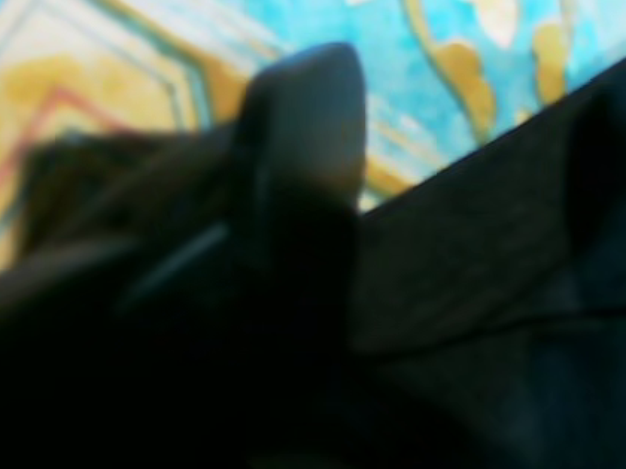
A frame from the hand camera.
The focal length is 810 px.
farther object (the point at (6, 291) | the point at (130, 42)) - The point at (130, 42).
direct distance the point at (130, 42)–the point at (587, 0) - 6.8 centimetres.
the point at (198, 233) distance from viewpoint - 8.0 centimetres.
